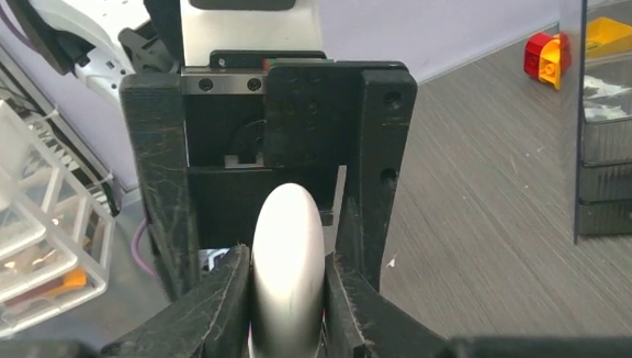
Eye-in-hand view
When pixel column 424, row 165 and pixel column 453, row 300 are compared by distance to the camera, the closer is pixel column 453, row 300.
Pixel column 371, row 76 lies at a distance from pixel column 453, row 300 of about 14.9 inches.
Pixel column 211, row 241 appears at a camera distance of 9.0 inches.
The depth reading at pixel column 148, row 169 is 7.0 inches.
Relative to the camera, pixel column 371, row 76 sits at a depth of 7.4 inches.
